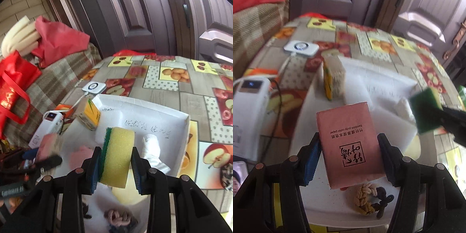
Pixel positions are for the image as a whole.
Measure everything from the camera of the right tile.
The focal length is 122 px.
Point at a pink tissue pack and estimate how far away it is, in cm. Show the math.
Location: (348, 143)
Edges: (322, 151), (378, 140)
Size in pixels = sqrt((378 - 322)^2 + (151 - 140)^2) = 57 px
Real size: about 4.7 cm
Distance = focal length * real size / size in pixels = 122 * 4.7 / 57 = 10.1 cm
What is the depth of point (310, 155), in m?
0.08
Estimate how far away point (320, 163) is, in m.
0.17
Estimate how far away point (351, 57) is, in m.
0.34
